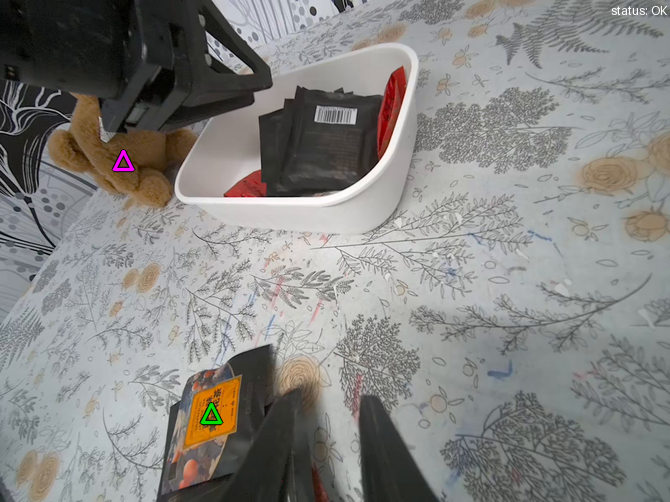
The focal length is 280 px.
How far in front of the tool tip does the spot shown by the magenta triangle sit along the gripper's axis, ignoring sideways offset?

0.326 m

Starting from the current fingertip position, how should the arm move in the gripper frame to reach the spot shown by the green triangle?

0.088 m left, 0.110 m down, 0.076 m forward

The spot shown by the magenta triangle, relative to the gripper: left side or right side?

left

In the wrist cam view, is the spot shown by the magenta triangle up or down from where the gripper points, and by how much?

0.020 m up

